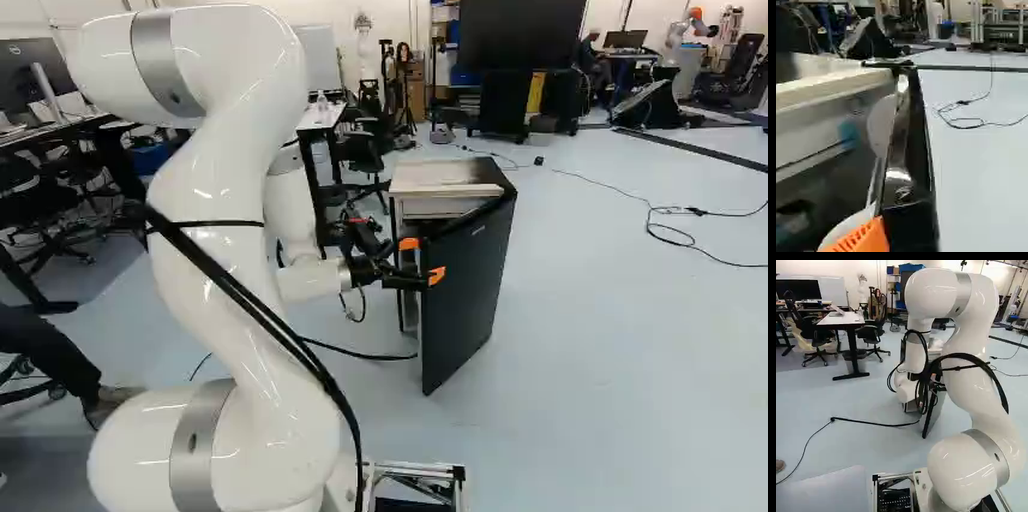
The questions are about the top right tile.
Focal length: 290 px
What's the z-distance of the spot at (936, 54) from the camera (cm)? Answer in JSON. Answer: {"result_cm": 661.9}
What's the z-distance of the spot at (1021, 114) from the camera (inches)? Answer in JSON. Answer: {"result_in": 105.4}
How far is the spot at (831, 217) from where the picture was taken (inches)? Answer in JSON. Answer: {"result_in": 35.5}
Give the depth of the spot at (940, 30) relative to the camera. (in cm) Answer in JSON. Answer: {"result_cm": 869.1}
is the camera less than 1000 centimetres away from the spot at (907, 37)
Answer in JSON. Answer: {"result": true}
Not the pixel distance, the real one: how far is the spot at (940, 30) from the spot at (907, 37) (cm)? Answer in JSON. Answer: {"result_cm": 95.5}
